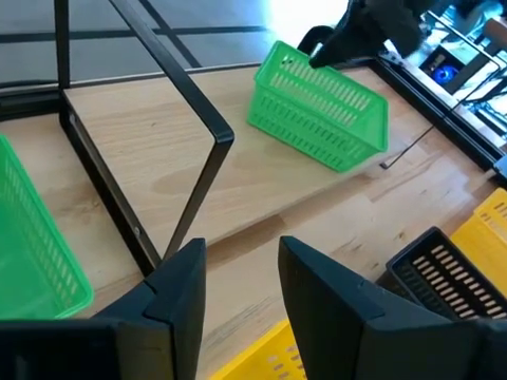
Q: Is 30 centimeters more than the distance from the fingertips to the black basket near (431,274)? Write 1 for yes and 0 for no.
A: 0
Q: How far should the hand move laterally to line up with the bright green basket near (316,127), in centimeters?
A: Right by 10.1 centimeters
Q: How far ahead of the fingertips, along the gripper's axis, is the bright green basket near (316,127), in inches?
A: 10.5 inches
